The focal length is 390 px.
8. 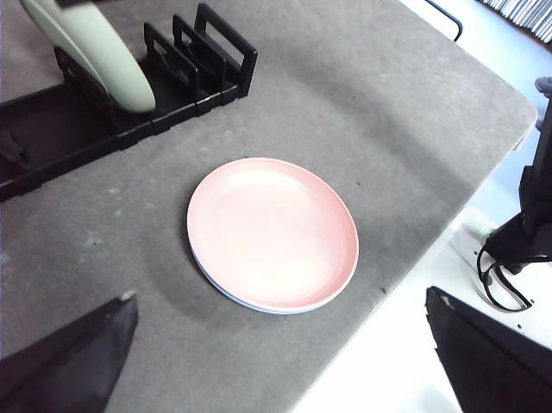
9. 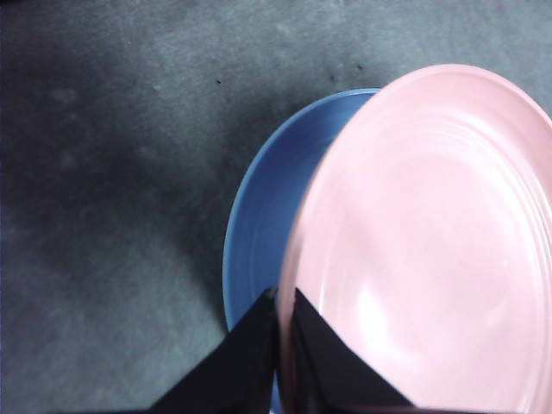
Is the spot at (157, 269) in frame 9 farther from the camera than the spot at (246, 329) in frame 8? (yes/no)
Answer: No
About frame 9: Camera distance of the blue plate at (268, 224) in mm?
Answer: 199
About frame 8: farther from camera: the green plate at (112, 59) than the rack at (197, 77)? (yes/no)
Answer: No
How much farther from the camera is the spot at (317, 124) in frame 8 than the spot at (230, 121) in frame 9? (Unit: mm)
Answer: 396
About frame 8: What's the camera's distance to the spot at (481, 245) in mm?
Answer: 564
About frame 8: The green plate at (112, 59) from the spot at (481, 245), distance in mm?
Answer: 520
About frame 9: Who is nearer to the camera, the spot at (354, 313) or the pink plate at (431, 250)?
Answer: spot at (354, 313)
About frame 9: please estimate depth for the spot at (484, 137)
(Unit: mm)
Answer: 192
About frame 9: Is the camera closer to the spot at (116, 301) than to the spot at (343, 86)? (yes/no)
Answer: Yes
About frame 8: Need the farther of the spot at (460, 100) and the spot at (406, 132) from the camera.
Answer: spot at (460, 100)
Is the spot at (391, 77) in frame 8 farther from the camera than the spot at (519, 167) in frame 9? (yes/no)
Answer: Yes
